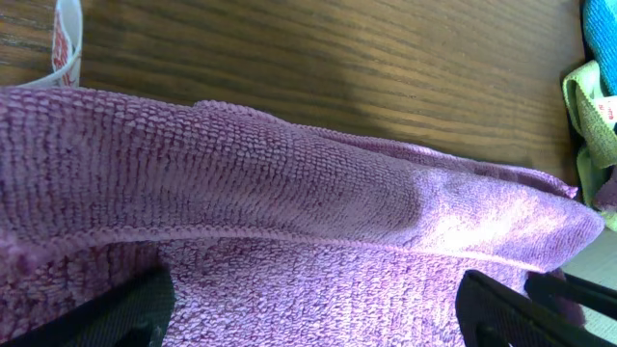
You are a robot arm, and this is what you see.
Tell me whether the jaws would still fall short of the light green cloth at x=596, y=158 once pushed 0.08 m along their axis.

Yes.

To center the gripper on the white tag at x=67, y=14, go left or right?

Left!

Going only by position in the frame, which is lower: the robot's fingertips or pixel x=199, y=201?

In the frame, the robot's fingertips appear lower than pixel x=199, y=201.

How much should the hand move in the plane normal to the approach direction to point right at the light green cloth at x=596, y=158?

Shift 23.1 cm right and 2.7 cm down.

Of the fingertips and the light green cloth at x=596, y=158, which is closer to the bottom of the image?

The fingertips are closer to the bottom edge than the light green cloth at x=596, y=158.

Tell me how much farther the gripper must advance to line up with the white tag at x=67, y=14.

2.3 cm more.

